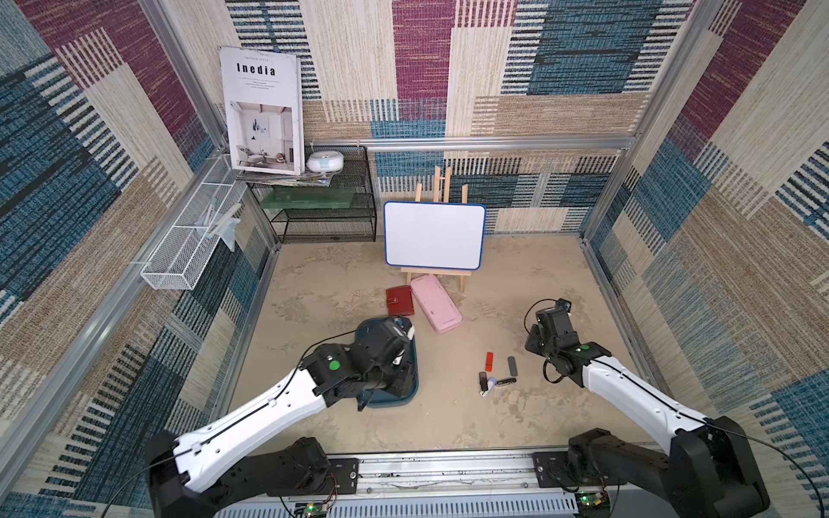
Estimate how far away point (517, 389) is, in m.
0.88
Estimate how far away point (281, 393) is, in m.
0.46
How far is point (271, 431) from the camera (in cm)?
45.1
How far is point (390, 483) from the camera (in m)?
0.74
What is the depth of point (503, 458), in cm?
78.6
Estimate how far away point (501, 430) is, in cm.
81.6
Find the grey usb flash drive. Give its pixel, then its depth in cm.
(511, 359), 92.9 cm
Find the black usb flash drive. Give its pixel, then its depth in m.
(482, 376), 0.895 m
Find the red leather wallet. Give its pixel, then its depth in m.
(400, 303), 1.032 m
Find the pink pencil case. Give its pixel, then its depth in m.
(441, 310), 1.000 m
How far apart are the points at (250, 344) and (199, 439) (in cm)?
58.9
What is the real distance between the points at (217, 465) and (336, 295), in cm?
69.3
